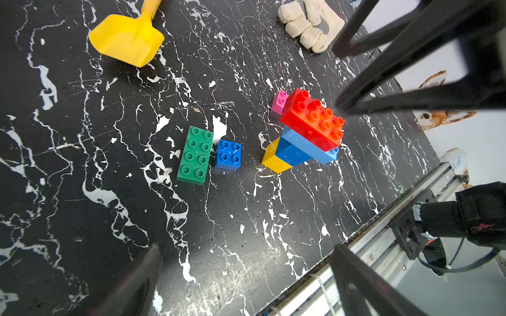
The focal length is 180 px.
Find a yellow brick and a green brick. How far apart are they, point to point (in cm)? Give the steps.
Yellow brick: pixel (271, 161), depth ≈ 25.3 cm
Green brick: pixel (192, 172), depth ≈ 20.5 cm
Offset across the image ≈ 9.9 cm
Depth offset = 25.3 - 20.5 = 4.8 cm
Straight-line distance = √(offset across the image² + depth offset²) = √(9.9² + 4.8²) = 11.0 cm
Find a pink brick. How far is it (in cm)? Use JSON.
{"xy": [280, 99], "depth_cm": 29.6}
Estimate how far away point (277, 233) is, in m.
0.245
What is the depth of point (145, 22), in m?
0.253
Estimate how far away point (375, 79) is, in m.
0.092
